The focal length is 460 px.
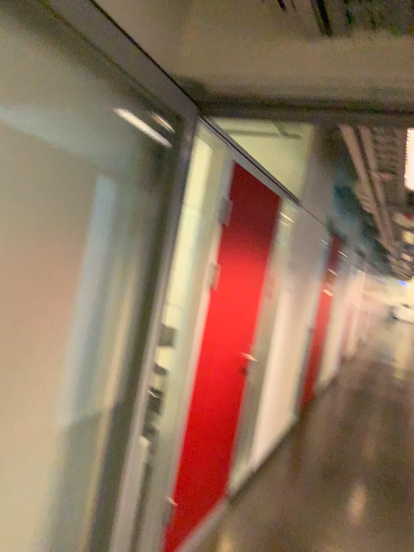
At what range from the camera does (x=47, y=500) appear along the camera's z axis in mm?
1372

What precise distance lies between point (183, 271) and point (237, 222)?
2.04ft

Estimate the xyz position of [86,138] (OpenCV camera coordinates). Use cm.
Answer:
(-32, -35, 121)

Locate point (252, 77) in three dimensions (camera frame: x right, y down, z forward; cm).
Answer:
(14, -58, 138)

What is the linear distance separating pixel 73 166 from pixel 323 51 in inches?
30.6

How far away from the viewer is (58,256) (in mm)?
1172

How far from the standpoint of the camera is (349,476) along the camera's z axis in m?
3.75

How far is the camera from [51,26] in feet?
3.37

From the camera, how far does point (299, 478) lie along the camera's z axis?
3.54m

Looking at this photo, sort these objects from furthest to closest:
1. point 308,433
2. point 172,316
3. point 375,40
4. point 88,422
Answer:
1. point 308,433
2. point 172,316
3. point 88,422
4. point 375,40

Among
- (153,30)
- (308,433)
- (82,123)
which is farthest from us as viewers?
(308,433)

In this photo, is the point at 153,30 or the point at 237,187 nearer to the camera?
the point at 153,30

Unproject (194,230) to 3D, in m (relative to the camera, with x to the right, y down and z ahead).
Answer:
(-0.05, -0.18, 2.06)

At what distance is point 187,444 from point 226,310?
2.50 feet

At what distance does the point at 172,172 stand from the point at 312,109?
46cm

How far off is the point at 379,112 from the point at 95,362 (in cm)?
116

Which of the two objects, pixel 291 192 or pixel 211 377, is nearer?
pixel 211 377

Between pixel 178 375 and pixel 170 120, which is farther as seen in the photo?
pixel 178 375

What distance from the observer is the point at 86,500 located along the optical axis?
156cm

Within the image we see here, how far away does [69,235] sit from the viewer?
3.94 ft

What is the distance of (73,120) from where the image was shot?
3.76ft

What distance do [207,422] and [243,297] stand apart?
81 centimetres

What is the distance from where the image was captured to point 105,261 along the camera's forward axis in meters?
1.42
